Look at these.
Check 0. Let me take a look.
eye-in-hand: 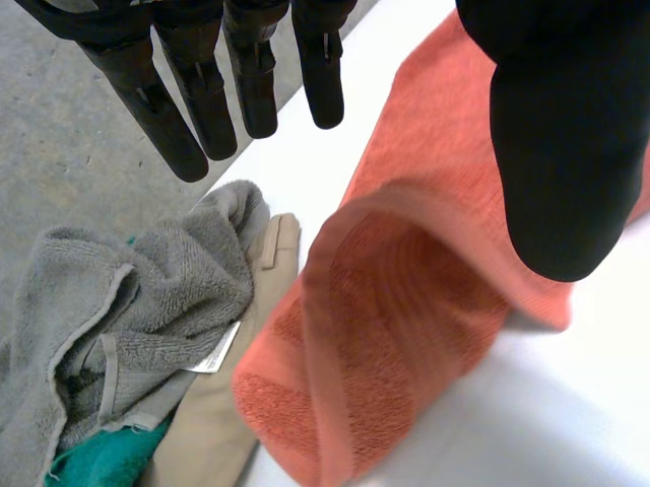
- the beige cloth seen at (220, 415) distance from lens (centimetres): 25.5
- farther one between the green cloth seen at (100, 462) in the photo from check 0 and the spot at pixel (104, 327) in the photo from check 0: spot at pixel (104, 327) in the photo from check 0
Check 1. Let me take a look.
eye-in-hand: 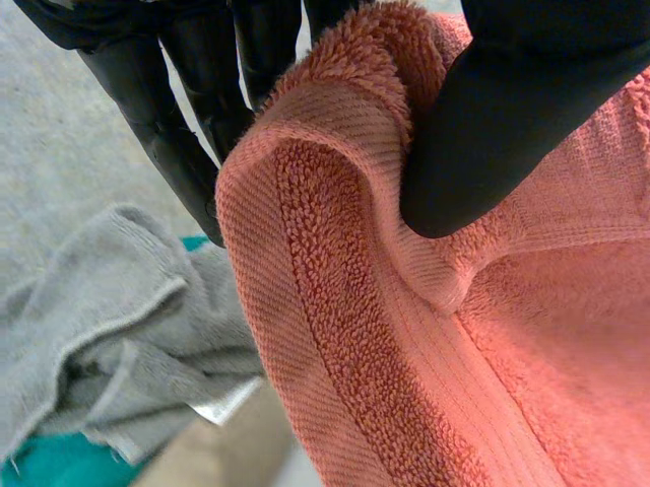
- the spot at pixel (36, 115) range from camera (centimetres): 47.5
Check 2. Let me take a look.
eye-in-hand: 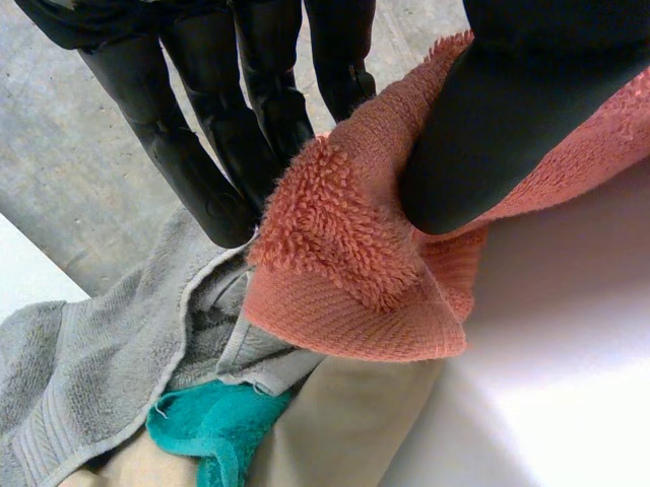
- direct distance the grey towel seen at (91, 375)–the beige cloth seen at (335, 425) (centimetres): 18.2
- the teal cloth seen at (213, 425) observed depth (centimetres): 19.4
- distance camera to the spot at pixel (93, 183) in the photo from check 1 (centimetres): 52.5
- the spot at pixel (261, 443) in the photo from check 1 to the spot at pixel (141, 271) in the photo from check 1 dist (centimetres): 14.5
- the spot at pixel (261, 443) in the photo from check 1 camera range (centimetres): 25.0
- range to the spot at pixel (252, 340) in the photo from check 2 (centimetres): 23.9
